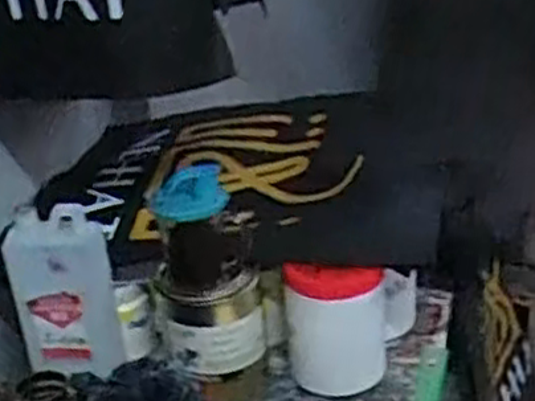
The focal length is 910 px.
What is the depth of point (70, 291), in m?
0.95
